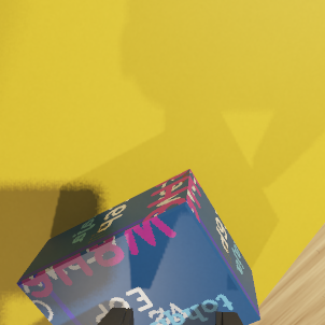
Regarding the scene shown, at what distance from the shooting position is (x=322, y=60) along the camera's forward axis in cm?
10.9

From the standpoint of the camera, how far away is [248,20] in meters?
0.108

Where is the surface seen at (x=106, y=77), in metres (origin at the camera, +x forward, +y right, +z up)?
(0.121, -0.020, 0.030)

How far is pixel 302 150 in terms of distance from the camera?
0.122m

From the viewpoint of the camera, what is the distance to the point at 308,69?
0.364ft

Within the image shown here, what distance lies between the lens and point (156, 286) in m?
0.119

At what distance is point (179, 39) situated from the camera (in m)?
0.113

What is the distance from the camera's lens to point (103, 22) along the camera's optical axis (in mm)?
114

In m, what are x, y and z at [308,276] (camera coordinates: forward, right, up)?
(0.144, 0.062, -0.049)

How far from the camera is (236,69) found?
11.4 centimetres

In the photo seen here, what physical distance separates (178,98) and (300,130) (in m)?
0.046

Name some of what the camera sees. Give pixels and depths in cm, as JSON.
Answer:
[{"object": "box", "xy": [145, 270], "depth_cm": 11.7}]
